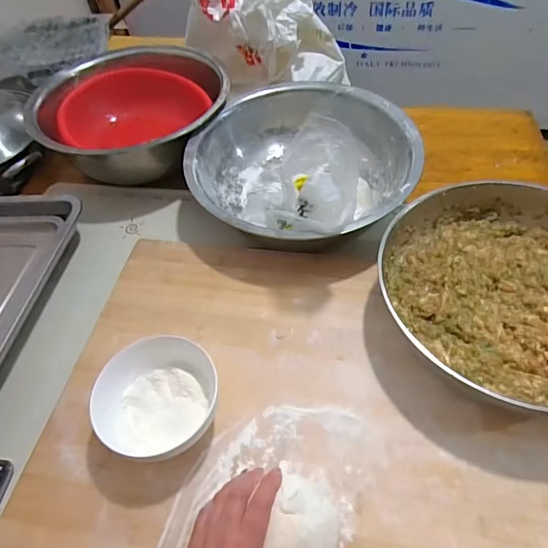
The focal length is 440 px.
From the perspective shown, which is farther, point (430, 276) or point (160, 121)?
point (160, 121)

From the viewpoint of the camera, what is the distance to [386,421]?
1.560 ft

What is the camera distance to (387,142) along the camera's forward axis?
0.702 meters

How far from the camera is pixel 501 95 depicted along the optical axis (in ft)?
4.832

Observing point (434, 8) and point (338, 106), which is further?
point (434, 8)

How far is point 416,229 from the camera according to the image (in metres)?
0.593

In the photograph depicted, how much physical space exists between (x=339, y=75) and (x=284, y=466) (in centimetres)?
79.6

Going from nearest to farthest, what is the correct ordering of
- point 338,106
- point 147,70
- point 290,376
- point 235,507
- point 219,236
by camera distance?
point 235,507
point 290,376
point 219,236
point 338,106
point 147,70

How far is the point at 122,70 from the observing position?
0.807 m

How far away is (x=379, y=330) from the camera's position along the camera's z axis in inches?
21.63

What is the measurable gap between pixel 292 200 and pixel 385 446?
311 millimetres

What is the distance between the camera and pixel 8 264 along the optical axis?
0.653 meters

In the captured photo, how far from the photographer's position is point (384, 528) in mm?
416

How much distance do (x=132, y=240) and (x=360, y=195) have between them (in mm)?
356

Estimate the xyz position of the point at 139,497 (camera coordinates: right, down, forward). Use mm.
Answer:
(-136, 227, 450)

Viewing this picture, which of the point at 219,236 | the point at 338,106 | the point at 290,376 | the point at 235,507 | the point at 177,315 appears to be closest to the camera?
the point at 235,507

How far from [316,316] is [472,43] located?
126.2cm

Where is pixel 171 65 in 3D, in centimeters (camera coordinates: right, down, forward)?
(-19.6, -39.7, 84.4)

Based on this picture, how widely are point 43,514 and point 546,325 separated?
1.888ft

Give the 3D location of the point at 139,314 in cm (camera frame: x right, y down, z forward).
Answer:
(-17.7, 5.3, 58.3)

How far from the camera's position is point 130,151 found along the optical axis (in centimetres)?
70.0

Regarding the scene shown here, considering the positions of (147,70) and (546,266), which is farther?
(147,70)

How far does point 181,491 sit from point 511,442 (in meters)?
0.340
